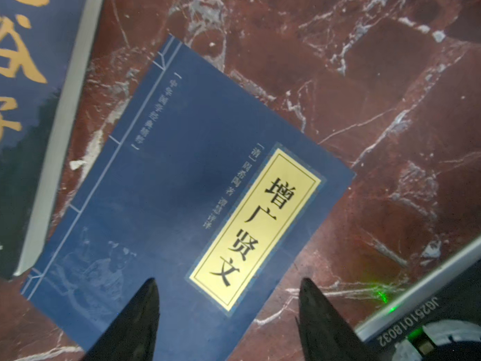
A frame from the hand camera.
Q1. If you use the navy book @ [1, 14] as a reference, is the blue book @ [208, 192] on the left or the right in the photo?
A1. right

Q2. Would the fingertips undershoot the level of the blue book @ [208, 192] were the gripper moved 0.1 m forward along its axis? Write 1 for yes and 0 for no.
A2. 0

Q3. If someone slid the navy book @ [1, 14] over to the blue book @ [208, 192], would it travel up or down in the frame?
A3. down

